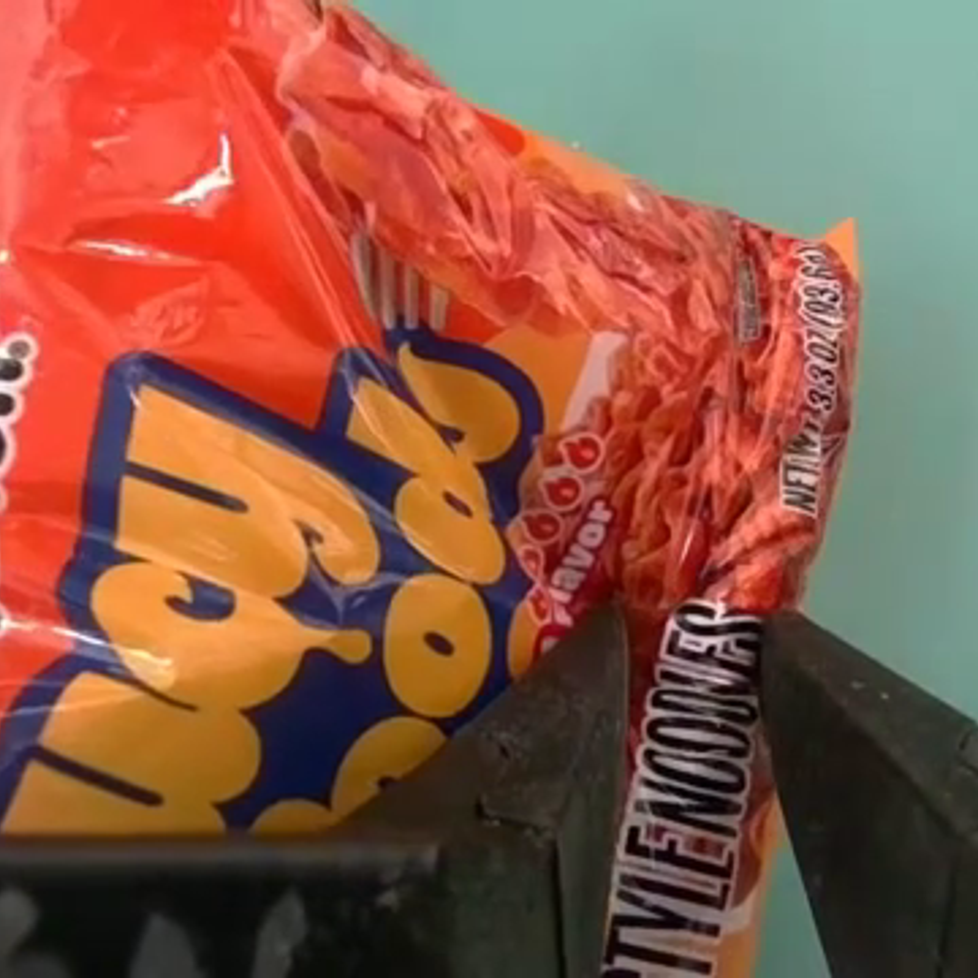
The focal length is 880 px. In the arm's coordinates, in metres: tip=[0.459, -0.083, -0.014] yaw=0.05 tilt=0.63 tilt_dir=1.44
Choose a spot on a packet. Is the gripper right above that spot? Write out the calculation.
Packet: at (308, 465)
Spot straight below the gripper: (697, 650)
Gap right in the image ~ -0.043 m
Gap up in the image ~ 0.014 m
Image right, in the arm's axes = (cos(yaw), sin(yaw)) = (cos(0.05), sin(0.05)) = (0.999, 0.050)
Image up, in the arm's axes = (-sin(yaw), cos(yaw)) = (-0.050, 0.999)
Move = gap right * image right + gap up * image up = -0.043 * (0.999, 0.050) + 0.014 * (-0.050, 0.999) = (-0.044, 0.012) m
Goal = tip + move = (0.459, -0.083) + (-0.044, 0.012) = (0.415, -0.071) m
Length of the move = sqrt((-0.044)**2 + 0.012**2) = 0.046 m
Lined up (within 0.02 m)? 0.046 >= 0.02, so no
